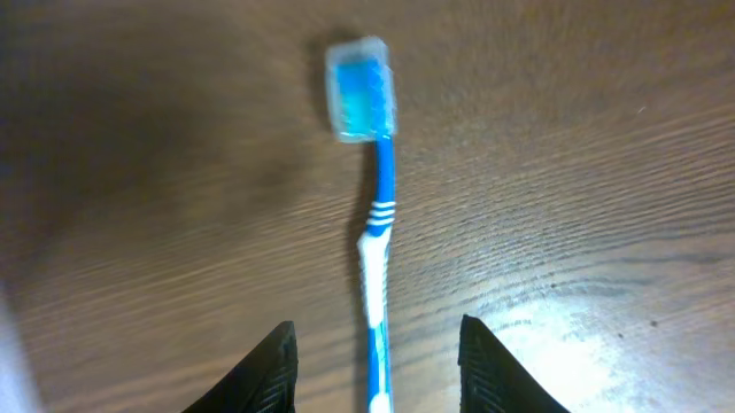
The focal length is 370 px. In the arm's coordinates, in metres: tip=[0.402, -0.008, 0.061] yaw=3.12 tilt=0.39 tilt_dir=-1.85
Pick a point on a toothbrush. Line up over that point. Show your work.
Toothbrush: at (361, 99)
Going straight down, the gripper lands at: (348, 276)
Error right in the image ≈ 0.004 m
Error up in the image ≈ 0.073 m
Image right, in the arm's axes = (cos(yaw), sin(yaw)) = (cos(3.12), sin(3.12)) = (-1.000, 0.022)
Image up, in the arm's axes = (-sin(yaw), cos(yaw)) = (-0.022, -1.000)
Move = error right × image right + error up × image up = 0.004 × (-1.000, 0.022) + 0.073 × (-0.022, -1.000) = (-0.006, -0.073) m
Target = tip + move = (0.402, -0.008) + (-0.006, -0.073) = (0.396, -0.081) m
Distance to move = √((-0.006)² + (-0.073)²) = 0.073 m
Lined up before moving (within 0.02 m)? 0.073 ≥ 0.02, so no
